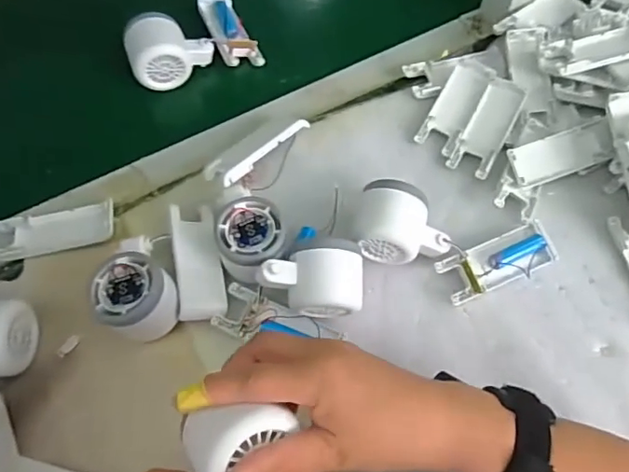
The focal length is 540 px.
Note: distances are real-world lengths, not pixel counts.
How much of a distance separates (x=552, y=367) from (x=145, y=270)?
0.33 metres

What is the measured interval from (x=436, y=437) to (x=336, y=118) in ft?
1.12

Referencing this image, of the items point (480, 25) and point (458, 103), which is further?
point (480, 25)

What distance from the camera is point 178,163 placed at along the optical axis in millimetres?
516

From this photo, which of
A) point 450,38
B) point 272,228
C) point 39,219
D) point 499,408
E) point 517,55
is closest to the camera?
point 499,408

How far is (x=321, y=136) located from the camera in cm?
52.6

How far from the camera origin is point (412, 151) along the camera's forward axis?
1.691ft

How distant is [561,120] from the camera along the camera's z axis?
20.69 inches

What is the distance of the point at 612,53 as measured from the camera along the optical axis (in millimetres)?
503

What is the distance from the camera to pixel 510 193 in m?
0.49

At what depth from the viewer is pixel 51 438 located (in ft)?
1.36

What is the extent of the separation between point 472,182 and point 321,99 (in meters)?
0.17

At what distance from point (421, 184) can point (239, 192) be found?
0.17 m

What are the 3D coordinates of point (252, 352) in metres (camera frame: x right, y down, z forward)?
(-0.036, 0.067, 0.312)

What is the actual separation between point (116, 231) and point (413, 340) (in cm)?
27.4

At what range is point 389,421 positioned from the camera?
10.96 inches

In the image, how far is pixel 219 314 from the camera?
440mm

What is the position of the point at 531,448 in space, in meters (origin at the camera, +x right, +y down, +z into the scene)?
(0.116, 0.113, 0.283)

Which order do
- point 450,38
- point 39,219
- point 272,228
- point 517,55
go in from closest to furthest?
point 272,228
point 39,219
point 517,55
point 450,38

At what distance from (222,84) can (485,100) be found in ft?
0.90

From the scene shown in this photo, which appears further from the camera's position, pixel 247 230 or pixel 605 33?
pixel 605 33

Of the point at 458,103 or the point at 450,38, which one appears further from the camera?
the point at 450,38

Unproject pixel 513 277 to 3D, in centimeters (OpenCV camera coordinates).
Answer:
(17.3, 3.6, 46.3)
